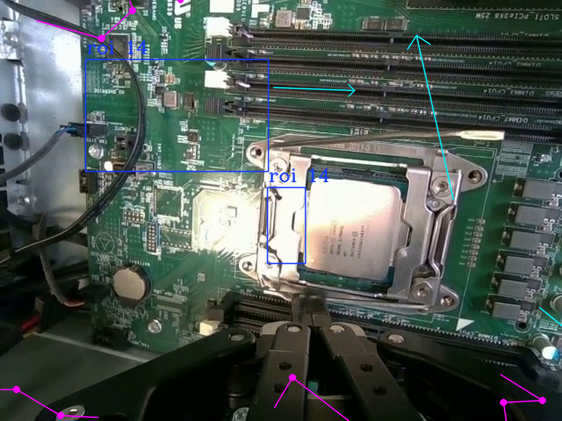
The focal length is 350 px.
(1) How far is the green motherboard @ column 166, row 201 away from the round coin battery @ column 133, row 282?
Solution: 0.050 m
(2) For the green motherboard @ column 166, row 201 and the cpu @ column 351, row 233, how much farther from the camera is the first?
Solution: 0.028 m
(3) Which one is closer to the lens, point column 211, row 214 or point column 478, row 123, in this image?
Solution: point column 478, row 123
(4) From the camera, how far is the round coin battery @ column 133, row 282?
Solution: 0.187 m
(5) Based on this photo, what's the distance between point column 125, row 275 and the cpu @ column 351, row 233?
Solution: 0.124 m
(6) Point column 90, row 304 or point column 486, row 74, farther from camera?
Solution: point column 90, row 304
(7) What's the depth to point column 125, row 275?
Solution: 0.188 m
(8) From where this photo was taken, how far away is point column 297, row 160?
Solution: 0.151 m
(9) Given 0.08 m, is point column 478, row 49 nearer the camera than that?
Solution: no
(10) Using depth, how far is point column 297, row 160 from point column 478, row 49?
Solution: 0.081 m
